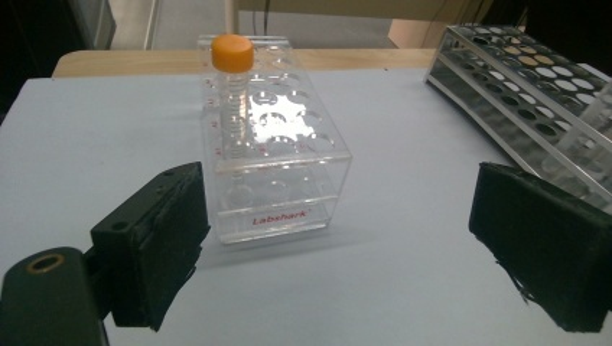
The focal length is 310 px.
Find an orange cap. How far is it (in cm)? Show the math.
Pixel: (230, 46)
Endpoints: (212, 54), (253, 54)
Size in pixels = 253 - 212 = 41 px
True size ≈ 1.9 cm
Depth = focal length × true size / size in pixels = 310 × 1.9 / 41 = 14.4 cm
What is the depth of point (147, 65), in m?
0.39
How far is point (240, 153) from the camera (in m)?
0.17
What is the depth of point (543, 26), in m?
1.21
